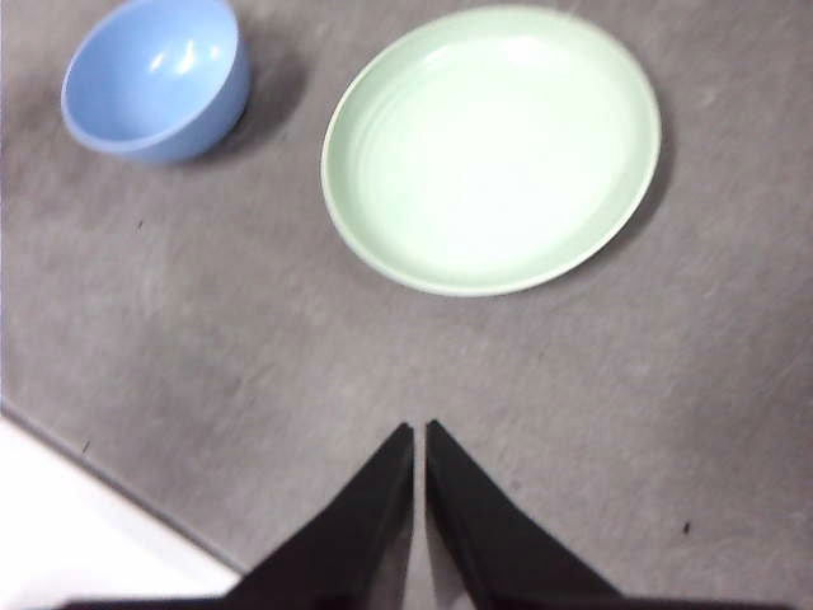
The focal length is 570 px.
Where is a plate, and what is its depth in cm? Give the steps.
Position in the image: (492, 145)
Edge pixels: (322, 182), (659, 120)
Apparent size = √((659 - 322)² + (182 - 120)²) = 343 px
True size ≈ 20.0 cm
Distance = focal length · true size / apparent size = 570 · 20.0 / 343 = 33.2 cm
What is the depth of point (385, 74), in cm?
38.5
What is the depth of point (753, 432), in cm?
28.0
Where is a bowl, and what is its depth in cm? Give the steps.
Position in the image: (159, 75)
Edge pixels: (62, 81), (250, 81)
Apparent size = 250 - 62 = 188 px
True size ≈ 13.6 cm
Distance = focal length · true size / apparent size = 570 · 13.6 / 188 = 41.2 cm
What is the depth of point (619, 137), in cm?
34.1
